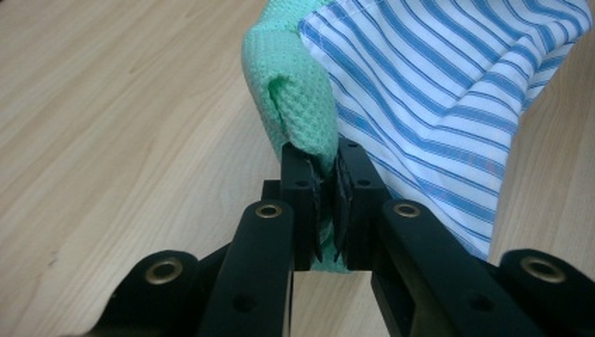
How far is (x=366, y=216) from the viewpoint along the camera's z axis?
2.98 inches

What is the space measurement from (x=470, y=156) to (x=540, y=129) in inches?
6.55

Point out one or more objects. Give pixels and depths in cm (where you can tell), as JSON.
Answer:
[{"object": "green weave", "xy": [299, 106], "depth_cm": 8.7}, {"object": "striped fabric", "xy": [451, 106]}]

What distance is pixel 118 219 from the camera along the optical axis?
0.681 feet

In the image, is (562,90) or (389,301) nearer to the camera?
(389,301)

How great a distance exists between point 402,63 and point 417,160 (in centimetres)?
4.1

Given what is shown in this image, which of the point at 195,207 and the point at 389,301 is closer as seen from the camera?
the point at 389,301

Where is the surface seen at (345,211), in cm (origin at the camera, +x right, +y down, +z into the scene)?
(1.2, 1.1, 7.9)

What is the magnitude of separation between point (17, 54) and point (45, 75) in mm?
43

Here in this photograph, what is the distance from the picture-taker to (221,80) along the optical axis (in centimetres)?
25.0

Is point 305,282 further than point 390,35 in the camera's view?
Yes

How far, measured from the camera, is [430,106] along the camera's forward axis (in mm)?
117

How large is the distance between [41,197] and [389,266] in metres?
0.25

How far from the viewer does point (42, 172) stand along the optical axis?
225mm

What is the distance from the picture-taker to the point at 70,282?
0.19m

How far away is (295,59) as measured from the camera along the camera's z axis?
87mm

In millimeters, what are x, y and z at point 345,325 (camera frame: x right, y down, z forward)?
(28, 90, 176)

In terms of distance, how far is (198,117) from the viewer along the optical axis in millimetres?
237
